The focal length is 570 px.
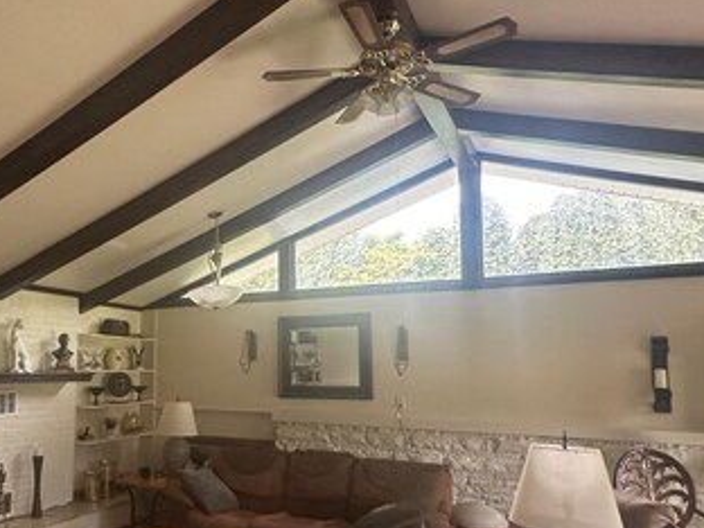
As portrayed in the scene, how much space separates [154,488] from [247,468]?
89cm

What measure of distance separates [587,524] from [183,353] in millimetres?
4897

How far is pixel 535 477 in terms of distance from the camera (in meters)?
2.43

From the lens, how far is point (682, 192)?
193 inches

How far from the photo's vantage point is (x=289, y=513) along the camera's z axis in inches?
187

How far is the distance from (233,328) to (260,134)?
279 cm

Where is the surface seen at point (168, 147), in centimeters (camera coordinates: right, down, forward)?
(-126, -77, 372)

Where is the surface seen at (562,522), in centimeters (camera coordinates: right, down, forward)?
(79, 102, 233)

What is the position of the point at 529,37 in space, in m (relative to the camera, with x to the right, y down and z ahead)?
(0.82, -1.11, 3.21)

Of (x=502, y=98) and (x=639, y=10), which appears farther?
(x=502, y=98)

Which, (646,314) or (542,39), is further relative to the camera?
(646,314)

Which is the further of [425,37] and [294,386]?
[294,386]

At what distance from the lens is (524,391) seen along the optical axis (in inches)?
198

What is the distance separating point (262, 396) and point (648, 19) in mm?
4427

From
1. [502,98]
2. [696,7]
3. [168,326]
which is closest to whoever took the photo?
[696,7]

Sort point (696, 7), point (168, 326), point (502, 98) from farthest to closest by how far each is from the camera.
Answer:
point (168, 326)
point (502, 98)
point (696, 7)

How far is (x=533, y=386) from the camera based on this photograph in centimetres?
500

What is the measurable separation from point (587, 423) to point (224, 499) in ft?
9.85

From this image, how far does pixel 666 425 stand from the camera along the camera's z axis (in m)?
4.64

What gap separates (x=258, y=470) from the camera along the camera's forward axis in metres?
4.95

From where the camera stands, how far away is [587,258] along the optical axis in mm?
5074

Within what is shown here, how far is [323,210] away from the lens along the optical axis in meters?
5.75

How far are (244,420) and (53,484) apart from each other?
2.05 meters
